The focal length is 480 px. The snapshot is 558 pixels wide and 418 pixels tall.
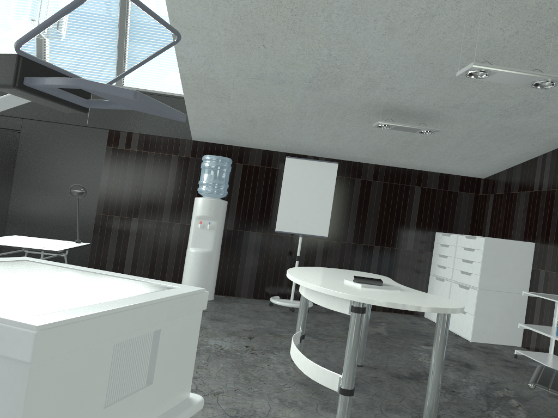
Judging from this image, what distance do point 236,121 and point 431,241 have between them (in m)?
3.17

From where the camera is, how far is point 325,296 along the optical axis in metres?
2.92

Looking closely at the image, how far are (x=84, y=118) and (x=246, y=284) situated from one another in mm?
2991

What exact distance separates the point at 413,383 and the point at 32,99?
134 inches

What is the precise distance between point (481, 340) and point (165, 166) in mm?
4317

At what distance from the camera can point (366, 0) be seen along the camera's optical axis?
10.1ft

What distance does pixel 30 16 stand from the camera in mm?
3336

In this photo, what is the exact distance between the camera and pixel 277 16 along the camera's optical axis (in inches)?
131

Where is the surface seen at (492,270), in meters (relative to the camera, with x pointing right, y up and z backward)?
(2.35, -0.67, -5.32)

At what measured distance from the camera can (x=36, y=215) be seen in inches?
242

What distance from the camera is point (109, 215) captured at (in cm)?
621

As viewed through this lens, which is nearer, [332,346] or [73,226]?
[332,346]

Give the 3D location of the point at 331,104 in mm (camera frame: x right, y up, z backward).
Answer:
(513, 1018, -4716)

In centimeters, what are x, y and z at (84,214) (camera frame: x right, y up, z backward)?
(-250, -7, -620)

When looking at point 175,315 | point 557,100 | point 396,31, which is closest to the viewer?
point 175,315

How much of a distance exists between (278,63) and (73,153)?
346 centimetres

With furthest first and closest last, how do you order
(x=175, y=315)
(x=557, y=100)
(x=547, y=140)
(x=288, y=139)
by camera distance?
(x=288, y=139), (x=547, y=140), (x=557, y=100), (x=175, y=315)

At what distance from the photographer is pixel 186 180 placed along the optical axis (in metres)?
6.31

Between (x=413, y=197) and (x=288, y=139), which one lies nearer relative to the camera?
(x=288, y=139)

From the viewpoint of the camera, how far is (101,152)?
6.23 metres

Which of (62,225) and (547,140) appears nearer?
(547,140)

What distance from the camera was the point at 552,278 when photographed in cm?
502

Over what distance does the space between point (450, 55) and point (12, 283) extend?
3452mm
